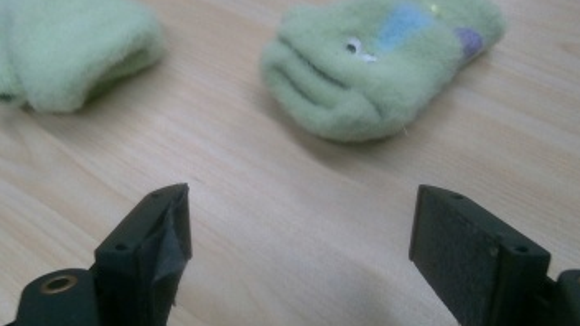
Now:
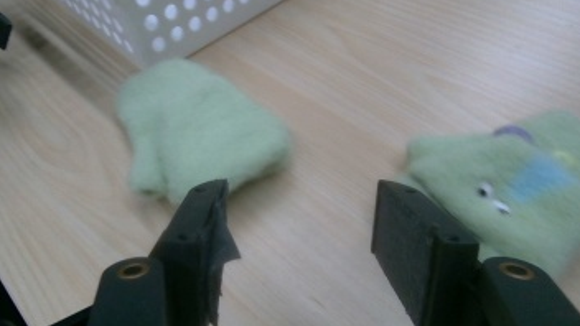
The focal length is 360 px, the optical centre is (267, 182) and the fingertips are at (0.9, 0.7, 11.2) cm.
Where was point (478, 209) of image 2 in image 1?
[345, 61]
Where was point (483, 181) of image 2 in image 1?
[351, 36]
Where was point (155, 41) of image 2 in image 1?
out of view
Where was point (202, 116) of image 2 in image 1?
[56, 12]
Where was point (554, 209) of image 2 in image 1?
[416, 50]
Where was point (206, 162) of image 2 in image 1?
[60, 53]
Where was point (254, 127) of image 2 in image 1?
[115, 17]
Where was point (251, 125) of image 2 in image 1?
[111, 16]
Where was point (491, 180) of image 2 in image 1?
[357, 33]
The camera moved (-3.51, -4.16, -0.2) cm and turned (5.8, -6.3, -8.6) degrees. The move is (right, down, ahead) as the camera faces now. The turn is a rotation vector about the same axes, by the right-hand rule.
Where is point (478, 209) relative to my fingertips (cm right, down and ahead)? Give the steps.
Match in image 1: (345, 61)
Lens distortion: small
Corrected for the turn = (345, 61) rotated by (-5.8, 6.3, 8.6) degrees = (400, 113)
Parallax in y = 113 - 209 = -96 px
Pixels from centre = 113 - 182 = -69 px
Depth = (focal length * move down - pixels from centre * move ahead) / parallax = (360 * (-4.16) - (-69) * (-0.2)) / (-96) = (-1497.6 - 13.8) / (-96) = -1511.4 / (-96) = 15.7 cm
Right of the camera = (x - centre x) * depth / focal length = (478 - 267) * 15.7 / 360 = 9.2 cm
Down from the camera = (y - centre y) * depth / focal length = (209 - 182) * 15.7 / 360 = 1.2 cm
From the fingertips = (right, down, depth) - fingertips = (9.2, 1.2, 15.7) - (0.9, 0.7, 11.2) = (8.3, 0.5, 4.5) cm
If I closed now, would that point be between the fingertips? no
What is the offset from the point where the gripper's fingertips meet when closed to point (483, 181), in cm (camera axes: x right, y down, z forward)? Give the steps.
Match in image 1: (351, 36)
Lens distortion: small
Corrected for the turn = (351, 36) rotated by (-5.8, 6.3, 8.6) degrees = (409, 89)
Parallax in y = 89 - 181 = -92 px
Pixels from centre = 89 - 182 = -93 px
Depth = (focal length * move down - pixels from centre * move ahead) / parallax = (360 * (-4.16) - (-93) * (-0.2)) / (-92) = (-1497.6 - 18.6) / (-92) = -1516.2 / (-92) = 16.5 cm
Right of the camera = (x - centre x) * depth / focal length = (483 - 267) * 16.5 / 360 = 9.9 cm
Down from the camera = (y - centre y) * depth / focal length = (181 - 182) * 16.5 / 360 = 0.0 cm
From the fingertips = (right, down, depth) - fingertips = (9.9, 0.0, 16.5) - (0.9, 0.7, 11.2) = (9.0, -0.7, 5.3) cm
If I closed now, would that point be between the fingertips? no
